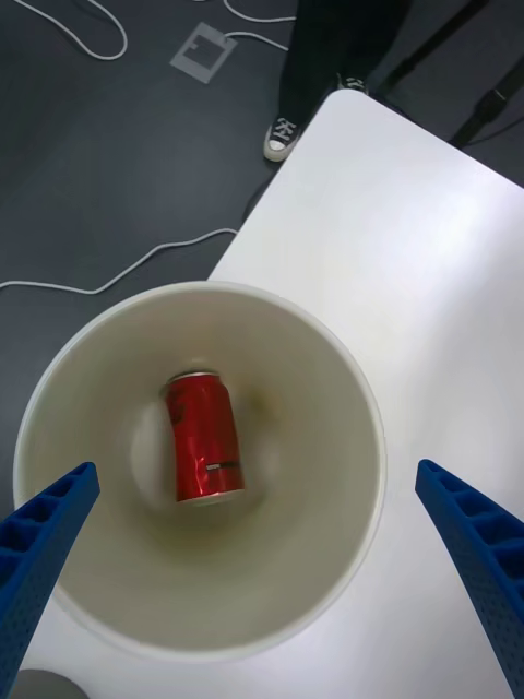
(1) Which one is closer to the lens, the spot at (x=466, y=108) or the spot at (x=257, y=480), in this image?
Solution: Out of the spot at (x=466, y=108) and the spot at (x=257, y=480), closest to the camera is the spot at (x=257, y=480).
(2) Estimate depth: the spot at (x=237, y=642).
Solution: From the viewpoint of this photo, the spot at (x=237, y=642) is 22.3 centimeters away.
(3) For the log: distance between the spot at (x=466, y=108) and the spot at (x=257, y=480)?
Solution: distance from the spot at (x=466, y=108) to the spot at (x=257, y=480) is roughly 172.9 centimeters
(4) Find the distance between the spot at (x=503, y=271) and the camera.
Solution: The spot at (x=503, y=271) lies at roughly 58.4 centimeters from the camera.
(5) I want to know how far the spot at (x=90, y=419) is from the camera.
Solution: The depth at the spot at (x=90, y=419) is 30.7 centimeters.
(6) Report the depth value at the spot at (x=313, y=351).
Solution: Seen from the camera, the spot at (x=313, y=351) lies at a depth of 28.3 centimeters.
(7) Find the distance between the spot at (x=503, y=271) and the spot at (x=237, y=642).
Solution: The distance separating the spot at (x=503, y=271) and the spot at (x=237, y=642) is roughly 56.4 centimeters.
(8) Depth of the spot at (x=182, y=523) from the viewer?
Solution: From where the picture was taken, the spot at (x=182, y=523) is about 42.3 centimeters away.
